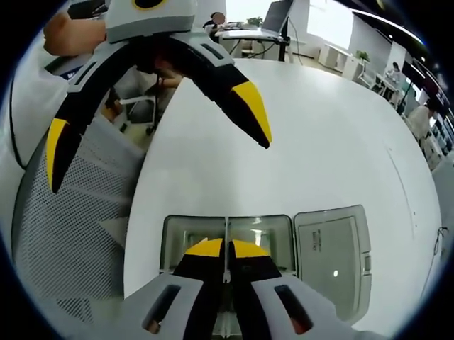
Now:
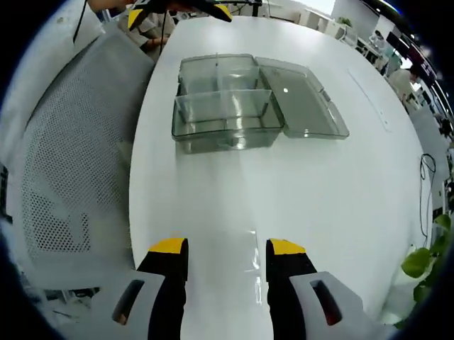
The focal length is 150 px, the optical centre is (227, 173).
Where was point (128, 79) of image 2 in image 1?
[105, 195]
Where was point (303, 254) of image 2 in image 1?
on the gripper
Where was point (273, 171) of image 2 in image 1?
out of view
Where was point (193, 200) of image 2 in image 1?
out of view
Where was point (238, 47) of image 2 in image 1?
hidden
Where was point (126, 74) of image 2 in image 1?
[101, 187]
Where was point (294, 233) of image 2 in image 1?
out of view
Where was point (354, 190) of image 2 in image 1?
out of view
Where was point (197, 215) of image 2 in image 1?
out of view
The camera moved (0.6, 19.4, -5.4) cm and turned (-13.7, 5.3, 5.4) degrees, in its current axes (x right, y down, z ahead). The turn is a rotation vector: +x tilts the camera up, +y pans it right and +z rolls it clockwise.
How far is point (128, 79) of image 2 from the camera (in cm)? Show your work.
Match in image 1: (105, 195)
Lens distortion: too large to triangulate
Depth ≈ 20.1 cm
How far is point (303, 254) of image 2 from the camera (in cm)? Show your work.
Match in image 1: it moves with the camera, so can't triangulate
Depth ≈ 7.0 cm
